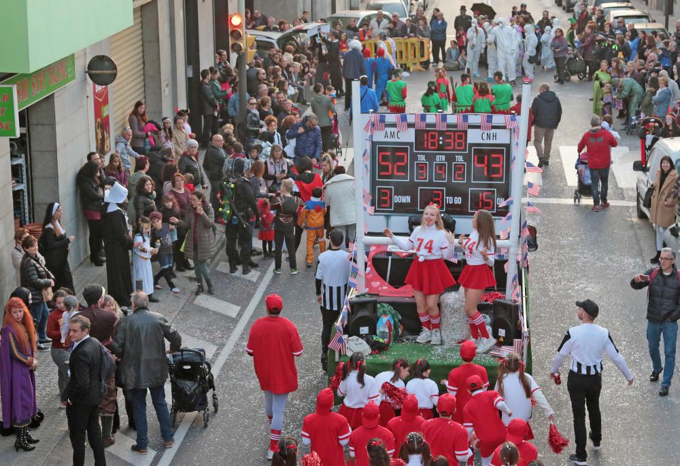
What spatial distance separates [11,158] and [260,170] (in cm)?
382

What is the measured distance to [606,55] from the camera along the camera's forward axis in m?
34.4

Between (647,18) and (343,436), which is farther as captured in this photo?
(647,18)

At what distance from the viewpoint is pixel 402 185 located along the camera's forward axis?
14.8 meters

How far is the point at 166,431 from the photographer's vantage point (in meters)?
12.6

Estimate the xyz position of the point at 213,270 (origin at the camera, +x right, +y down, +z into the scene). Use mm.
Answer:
(-2066, 604, 18859)

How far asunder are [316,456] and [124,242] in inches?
299

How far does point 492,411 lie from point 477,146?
4.49 m

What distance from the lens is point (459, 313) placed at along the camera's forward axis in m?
13.6

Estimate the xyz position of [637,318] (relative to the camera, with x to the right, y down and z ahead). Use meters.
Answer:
(4.24, 1.23, 16.50)

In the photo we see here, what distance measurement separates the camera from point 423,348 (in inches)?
537

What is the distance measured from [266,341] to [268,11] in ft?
111

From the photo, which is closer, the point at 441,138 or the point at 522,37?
the point at 441,138

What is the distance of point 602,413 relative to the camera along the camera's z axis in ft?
44.4

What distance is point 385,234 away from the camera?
13289mm

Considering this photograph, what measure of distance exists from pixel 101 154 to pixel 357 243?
24.7ft

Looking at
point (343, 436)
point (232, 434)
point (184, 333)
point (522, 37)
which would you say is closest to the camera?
point (343, 436)

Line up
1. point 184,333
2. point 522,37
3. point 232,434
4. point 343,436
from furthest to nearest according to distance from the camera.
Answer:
point 522,37
point 184,333
point 232,434
point 343,436

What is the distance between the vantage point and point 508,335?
13359 mm

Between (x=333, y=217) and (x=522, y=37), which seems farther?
(x=522, y=37)

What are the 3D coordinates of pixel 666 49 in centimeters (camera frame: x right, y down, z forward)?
(891, -503, 3166)

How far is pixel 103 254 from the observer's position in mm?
18750

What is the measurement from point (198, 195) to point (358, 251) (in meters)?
3.79
